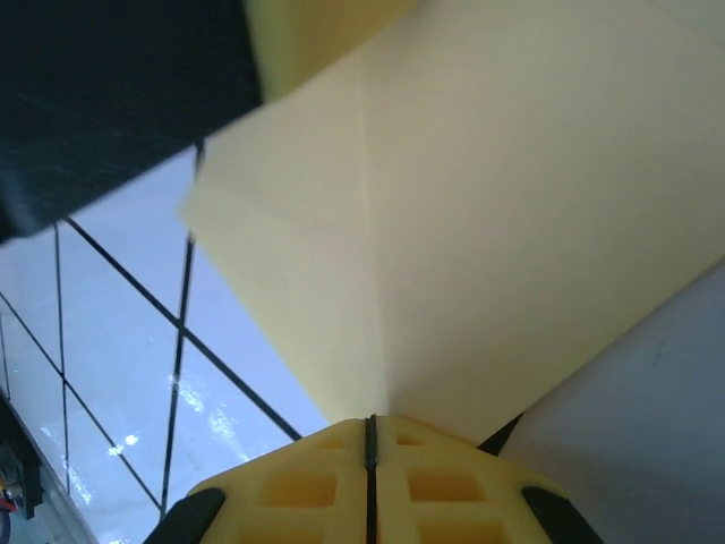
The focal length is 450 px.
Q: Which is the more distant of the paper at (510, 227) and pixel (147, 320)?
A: Of the paper at (510, 227) and pixel (147, 320), the one sitting further away is pixel (147, 320).
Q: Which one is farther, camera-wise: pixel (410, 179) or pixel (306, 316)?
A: Depth comparison of pixel (410, 179) and pixel (306, 316): the farther is pixel (306, 316).
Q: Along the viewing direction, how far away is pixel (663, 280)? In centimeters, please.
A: The depth of pixel (663, 280) is 6.2 centimetres.
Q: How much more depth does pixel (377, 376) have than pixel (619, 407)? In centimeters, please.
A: The depth offset of pixel (377, 376) relative to pixel (619, 407) is 3.0 centimetres.
